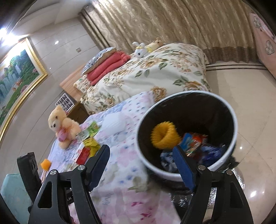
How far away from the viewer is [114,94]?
3.171ft

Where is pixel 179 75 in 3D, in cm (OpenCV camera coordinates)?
(22.4, -24.9, 55.5)

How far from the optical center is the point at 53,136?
4.166 feet

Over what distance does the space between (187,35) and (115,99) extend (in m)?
1.396

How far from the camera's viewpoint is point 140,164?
8.07 inches

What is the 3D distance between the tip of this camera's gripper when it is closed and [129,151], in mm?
122

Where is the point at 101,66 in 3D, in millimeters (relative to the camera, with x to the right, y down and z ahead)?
(-490, -654, 1156)

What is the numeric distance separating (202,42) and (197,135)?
1.557m

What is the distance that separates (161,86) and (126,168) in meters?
0.572

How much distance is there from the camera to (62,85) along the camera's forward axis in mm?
1272

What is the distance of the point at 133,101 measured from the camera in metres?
0.415

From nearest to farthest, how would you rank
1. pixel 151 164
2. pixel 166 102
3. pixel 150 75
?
1. pixel 151 164
2. pixel 166 102
3. pixel 150 75

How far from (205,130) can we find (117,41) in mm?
2078

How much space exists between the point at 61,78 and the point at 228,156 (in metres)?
2.047

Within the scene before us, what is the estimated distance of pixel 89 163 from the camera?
0.258ft

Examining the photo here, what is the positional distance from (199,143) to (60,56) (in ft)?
7.204

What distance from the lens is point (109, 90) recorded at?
986 mm

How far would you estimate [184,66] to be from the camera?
546mm

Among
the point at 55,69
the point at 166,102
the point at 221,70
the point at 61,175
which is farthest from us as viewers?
the point at 55,69

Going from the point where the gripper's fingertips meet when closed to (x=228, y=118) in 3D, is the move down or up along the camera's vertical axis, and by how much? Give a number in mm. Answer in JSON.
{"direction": "up", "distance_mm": 37}

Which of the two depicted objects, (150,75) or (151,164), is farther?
(150,75)

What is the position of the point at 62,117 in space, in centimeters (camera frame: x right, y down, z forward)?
(-38.7, -0.6, 42.4)

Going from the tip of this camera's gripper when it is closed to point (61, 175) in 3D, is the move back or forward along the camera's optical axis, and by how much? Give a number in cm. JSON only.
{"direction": "back", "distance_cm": 6.8}

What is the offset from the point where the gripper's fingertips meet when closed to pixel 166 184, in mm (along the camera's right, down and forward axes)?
(45, 81, 28)

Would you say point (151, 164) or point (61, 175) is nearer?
point (61, 175)

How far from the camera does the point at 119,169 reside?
0.725 ft

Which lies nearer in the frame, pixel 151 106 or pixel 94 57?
pixel 151 106
